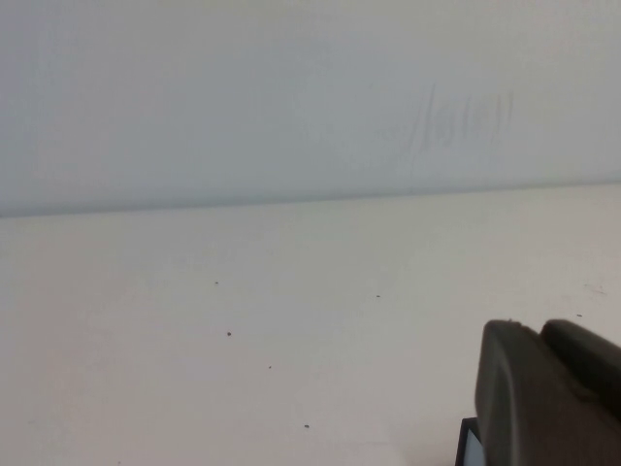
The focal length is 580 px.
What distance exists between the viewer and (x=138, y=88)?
2.053ft

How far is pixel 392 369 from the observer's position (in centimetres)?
43.7

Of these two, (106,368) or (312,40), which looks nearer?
(106,368)

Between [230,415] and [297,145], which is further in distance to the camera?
[297,145]

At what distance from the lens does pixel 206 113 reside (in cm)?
65.1

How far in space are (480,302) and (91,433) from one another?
330 mm

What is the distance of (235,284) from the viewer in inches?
22.28

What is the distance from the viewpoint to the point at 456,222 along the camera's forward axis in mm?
683

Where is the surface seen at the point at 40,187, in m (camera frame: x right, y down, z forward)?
(-0.298, -0.059, 0.660)

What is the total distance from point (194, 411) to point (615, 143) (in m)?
0.651

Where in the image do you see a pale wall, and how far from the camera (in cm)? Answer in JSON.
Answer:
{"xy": [244, 97], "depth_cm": 65.1}

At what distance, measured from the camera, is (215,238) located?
0.666 m

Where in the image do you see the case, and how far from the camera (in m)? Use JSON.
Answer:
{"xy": [473, 446], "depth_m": 0.307}

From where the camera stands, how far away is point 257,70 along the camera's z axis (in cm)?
63.8

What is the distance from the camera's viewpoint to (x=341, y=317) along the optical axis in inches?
19.89

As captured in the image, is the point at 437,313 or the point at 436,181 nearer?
the point at 437,313

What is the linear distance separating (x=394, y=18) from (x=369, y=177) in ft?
0.607

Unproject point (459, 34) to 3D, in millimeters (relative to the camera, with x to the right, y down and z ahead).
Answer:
(171, -231, 661)

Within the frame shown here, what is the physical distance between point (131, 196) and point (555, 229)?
48.3 centimetres
